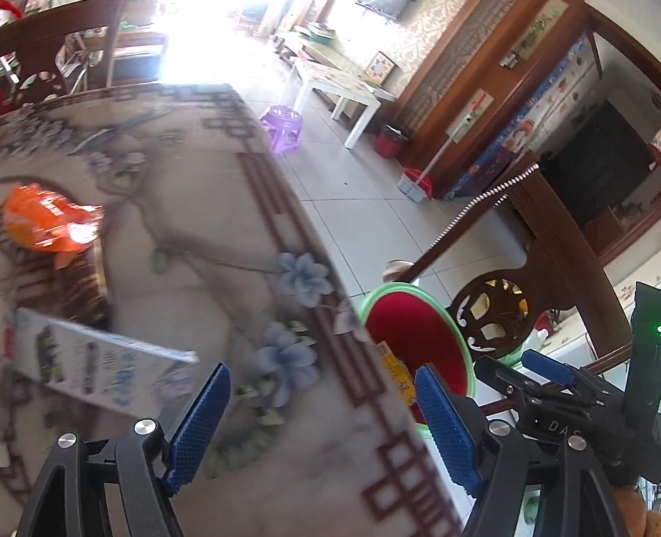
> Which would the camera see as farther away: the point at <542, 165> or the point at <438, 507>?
point at <542, 165>
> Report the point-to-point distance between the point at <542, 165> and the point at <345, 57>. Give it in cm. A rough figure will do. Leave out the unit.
259
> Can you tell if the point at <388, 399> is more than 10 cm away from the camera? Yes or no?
yes
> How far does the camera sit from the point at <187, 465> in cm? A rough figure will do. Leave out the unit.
7
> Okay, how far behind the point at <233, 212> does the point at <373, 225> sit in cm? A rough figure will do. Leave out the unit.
138
